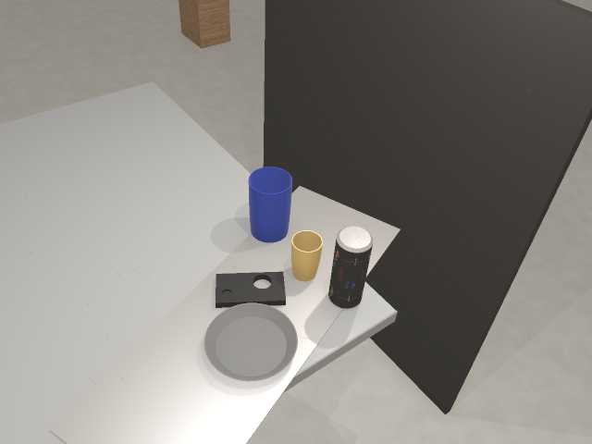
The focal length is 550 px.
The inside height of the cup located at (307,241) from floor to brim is 0.068 m.
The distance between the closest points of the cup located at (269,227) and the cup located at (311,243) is 0.057 m.
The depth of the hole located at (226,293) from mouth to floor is 0.004 m.
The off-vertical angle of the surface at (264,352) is 90 degrees.
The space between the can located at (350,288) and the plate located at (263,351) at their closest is 0.080 m.
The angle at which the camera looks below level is 43 degrees.
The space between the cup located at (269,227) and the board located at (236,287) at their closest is 0.077 m.
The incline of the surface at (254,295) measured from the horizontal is 0 degrees.
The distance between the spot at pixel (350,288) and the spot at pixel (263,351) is 0.157 m.
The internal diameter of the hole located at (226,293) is 0.016 m.
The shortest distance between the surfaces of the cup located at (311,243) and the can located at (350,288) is 0.030 m.
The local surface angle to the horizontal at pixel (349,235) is 0 degrees.
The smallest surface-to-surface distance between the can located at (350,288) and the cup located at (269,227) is 0.132 m.
